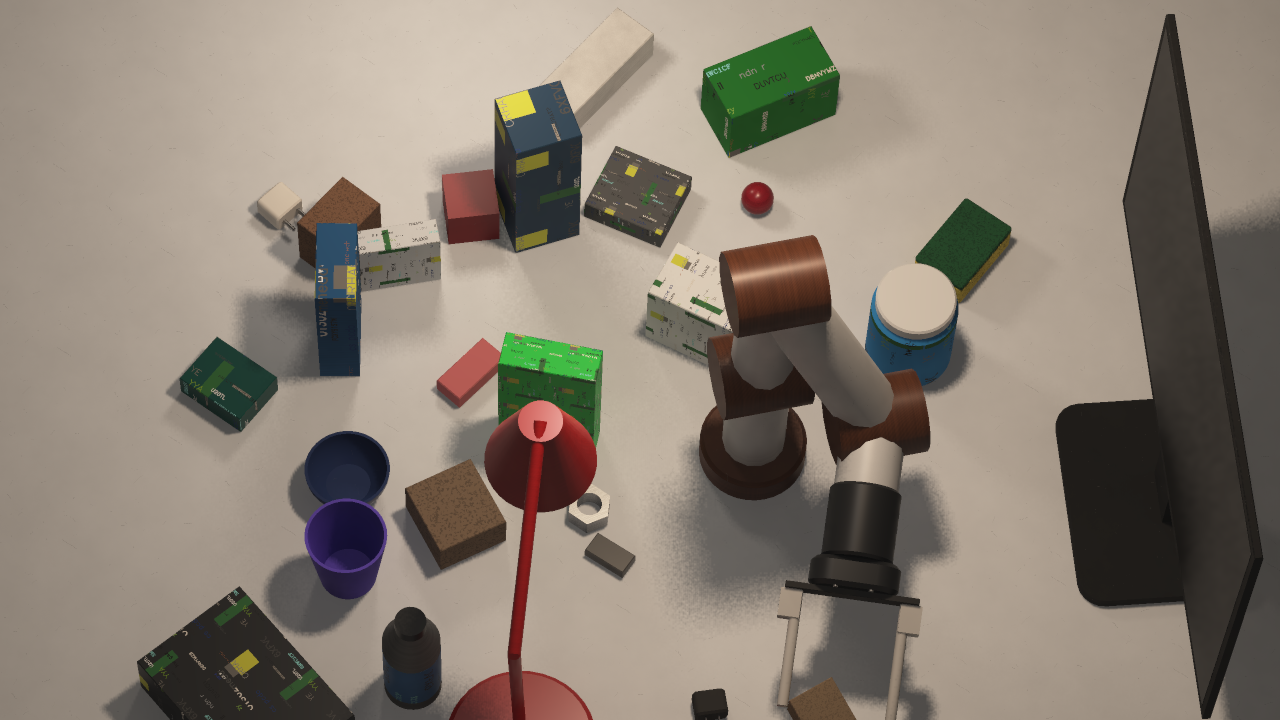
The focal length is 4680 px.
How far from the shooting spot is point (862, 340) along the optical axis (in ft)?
15.403

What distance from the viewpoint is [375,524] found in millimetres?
4509

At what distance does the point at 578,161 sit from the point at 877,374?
0.408m

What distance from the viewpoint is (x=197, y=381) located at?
181.94 inches

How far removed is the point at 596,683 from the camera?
451.1cm

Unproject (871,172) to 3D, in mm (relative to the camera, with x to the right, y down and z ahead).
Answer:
(237, -192, 4787)

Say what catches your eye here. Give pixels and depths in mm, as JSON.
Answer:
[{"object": "cup", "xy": [346, 546], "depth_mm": 4563}, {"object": "box", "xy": [399, 255], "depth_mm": 4655}]

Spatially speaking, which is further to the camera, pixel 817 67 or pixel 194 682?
pixel 817 67

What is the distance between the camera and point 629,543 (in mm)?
4582

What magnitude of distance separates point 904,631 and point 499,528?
0.419m

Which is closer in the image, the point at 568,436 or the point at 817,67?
the point at 568,436

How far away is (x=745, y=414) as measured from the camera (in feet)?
14.644

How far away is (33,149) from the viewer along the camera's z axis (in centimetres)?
477.4

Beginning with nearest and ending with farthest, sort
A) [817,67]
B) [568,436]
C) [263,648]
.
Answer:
1. [568,436]
2. [263,648]
3. [817,67]

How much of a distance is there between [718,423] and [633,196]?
0.900 ft

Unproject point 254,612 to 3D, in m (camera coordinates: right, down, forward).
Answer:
(-0.368, 0.241, 4.472)

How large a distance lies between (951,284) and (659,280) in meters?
0.287

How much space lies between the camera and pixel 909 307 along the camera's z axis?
4.584 metres
